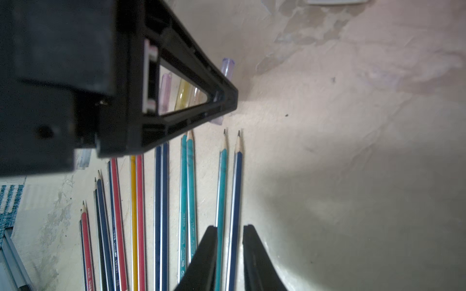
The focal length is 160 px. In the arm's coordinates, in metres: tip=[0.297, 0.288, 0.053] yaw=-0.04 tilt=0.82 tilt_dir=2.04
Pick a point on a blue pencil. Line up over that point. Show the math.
Blue pencil: at (238, 150)
Where the gripper would land: (254, 223)
Offset right in the picture ≈ -0.012 m
Offset up in the picture ≈ 0.056 m
Picture right, in the arm's axes = (cos(yaw), sin(yaw)) = (cos(-0.04), sin(-0.04)) = (0.999, -0.040)
Picture up, in the arm's axes = (-sin(yaw), cos(yaw)) = (0.040, 0.999)
Move = offset right · picture right + offset up · picture up = -0.012 · (0.999, -0.040) + 0.056 · (0.040, 0.999) = (-0.010, 0.056) m
New position = tip + move = (0.297, 0.288) + (-0.010, 0.056) = (0.287, 0.344) m
Length of the move = √((-0.010)² + 0.056²) = 0.057 m
Already lined up (within 0.02 m)? 0.057 ≥ 0.02, so no
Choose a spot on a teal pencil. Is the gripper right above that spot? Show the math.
Teal pencil: at (224, 153)
Where the gripper would land: (254, 223)
Offset right in the picture ≈ -0.027 m
Offset up in the picture ≈ 0.055 m
Picture right, in the arm's axes = (cos(yaw), sin(yaw)) = (cos(-0.04), sin(-0.04)) = (0.999, -0.040)
Picture up, in the arm's axes = (-sin(yaw), cos(yaw)) = (0.040, 0.999)
Move = offset right · picture right + offset up · picture up = -0.027 · (0.999, -0.040) + 0.055 · (0.040, 0.999) = (-0.025, 0.056) m
New position = tip + move = (0.297, 0.288) + (-0.025, 0.056) = (0.272, 0.344) m
Length of the move = √((-0.025)² + 0.056²) = 0.061 m
Lined up (within 0.02 m)? 0.061 ≥ 0.02, so no
